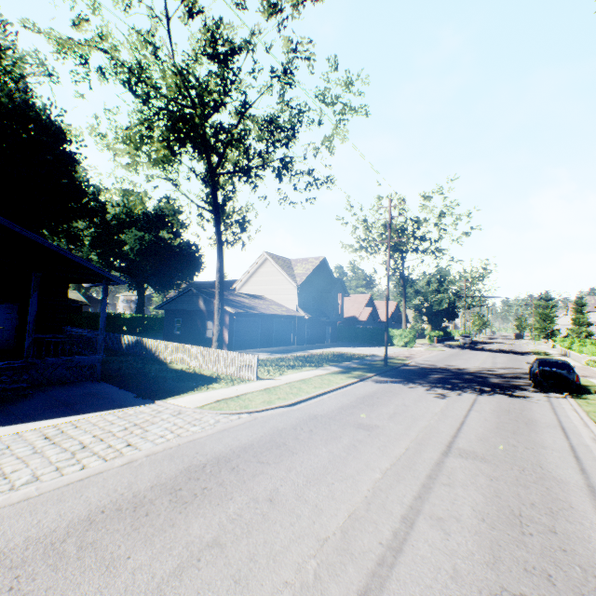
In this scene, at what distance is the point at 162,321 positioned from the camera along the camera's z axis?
45.1 m

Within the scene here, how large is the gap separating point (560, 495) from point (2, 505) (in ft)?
32.7

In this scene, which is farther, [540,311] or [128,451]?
[540,311]

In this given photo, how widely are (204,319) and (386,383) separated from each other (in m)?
18.4

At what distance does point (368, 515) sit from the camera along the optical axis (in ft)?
16.3

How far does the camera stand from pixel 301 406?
11.0 meters

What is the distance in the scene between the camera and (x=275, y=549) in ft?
13.6

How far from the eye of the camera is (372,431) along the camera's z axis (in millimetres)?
8781

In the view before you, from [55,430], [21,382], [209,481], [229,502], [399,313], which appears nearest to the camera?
[229,502]

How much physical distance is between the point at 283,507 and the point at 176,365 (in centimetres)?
1482

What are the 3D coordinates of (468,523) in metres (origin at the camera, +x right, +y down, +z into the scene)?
(2.79, 3.69, 4.87)

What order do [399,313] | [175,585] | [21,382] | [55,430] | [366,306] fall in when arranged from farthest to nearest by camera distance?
1. [399,313]
2. [366,306]
3. [21,382]
4. [55,430]
5. [175,585]

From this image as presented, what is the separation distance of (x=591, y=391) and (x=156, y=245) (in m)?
56.5

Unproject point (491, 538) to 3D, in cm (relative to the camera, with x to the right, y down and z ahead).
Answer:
(295, 368, 455)

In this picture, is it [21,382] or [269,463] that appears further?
[21,382]

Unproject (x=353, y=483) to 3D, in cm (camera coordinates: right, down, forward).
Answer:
(110, 369, 591)

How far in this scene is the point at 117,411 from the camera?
31.0 ft

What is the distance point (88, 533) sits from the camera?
4.28 meters

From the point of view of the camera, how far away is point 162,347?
19469mm

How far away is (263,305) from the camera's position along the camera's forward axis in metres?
31.1

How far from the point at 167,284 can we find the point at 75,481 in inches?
2223

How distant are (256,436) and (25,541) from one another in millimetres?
4726

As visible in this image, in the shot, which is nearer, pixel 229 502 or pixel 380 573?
pixel 380 573
